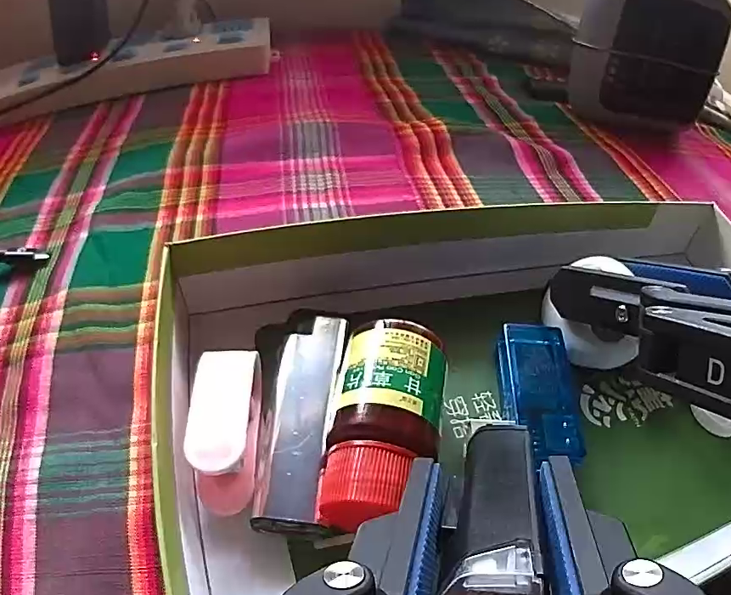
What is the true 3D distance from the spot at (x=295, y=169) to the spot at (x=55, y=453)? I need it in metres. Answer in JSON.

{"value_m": 0.178}

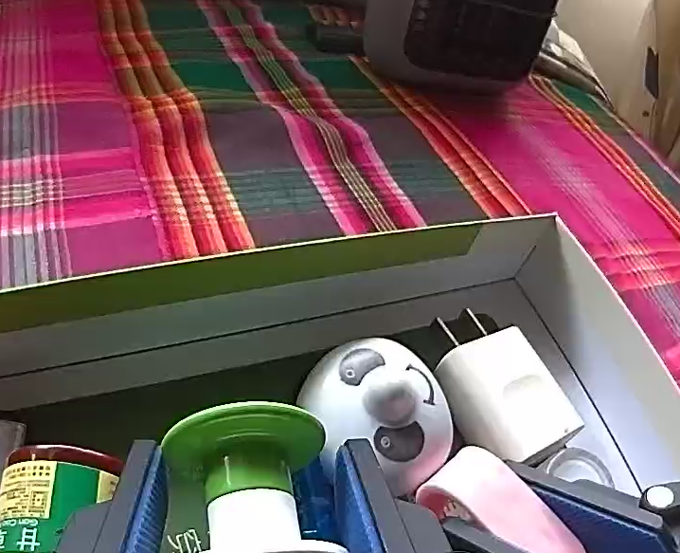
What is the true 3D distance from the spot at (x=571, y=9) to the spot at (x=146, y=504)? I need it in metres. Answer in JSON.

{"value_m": 0.651}

